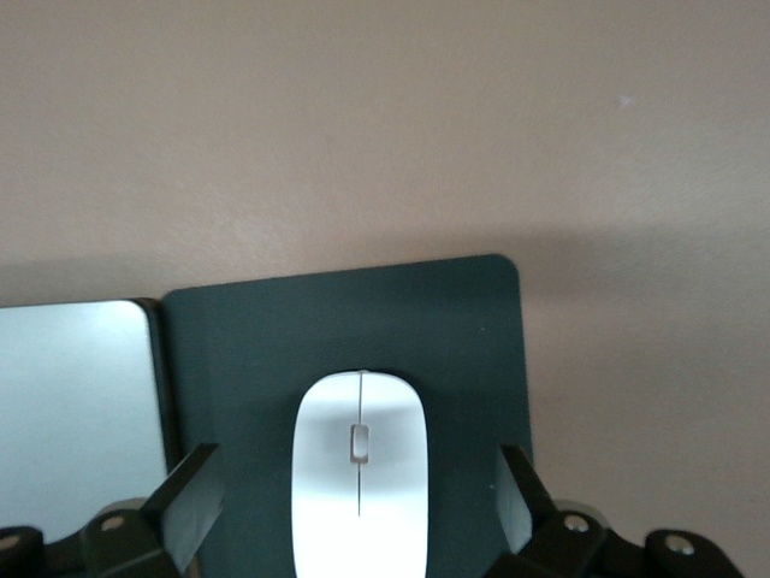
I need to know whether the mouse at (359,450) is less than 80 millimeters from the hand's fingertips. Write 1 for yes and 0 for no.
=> 1
